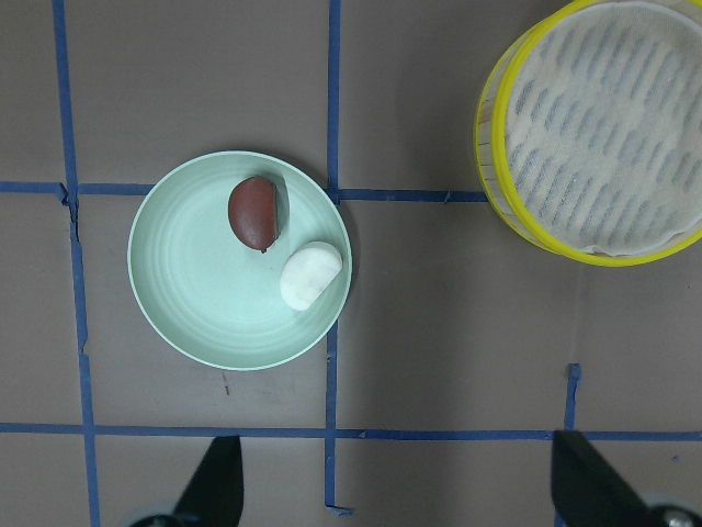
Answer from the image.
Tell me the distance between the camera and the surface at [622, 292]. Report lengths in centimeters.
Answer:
It's 49.8cm away.
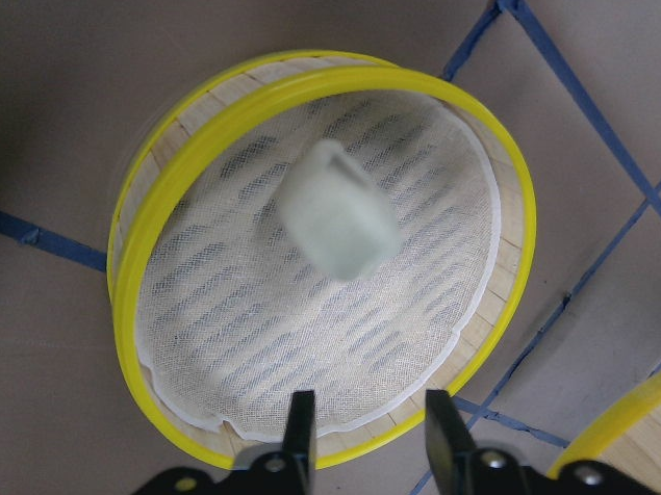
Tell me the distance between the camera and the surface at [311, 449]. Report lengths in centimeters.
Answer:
It's 12.9cm away.
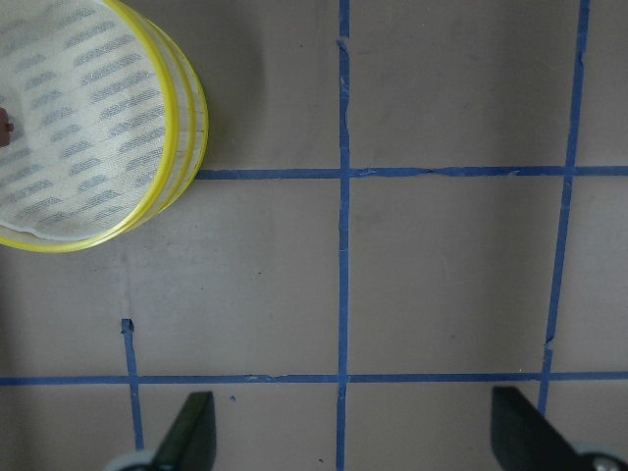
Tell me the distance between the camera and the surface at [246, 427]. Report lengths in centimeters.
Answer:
It's 54.1cm away.
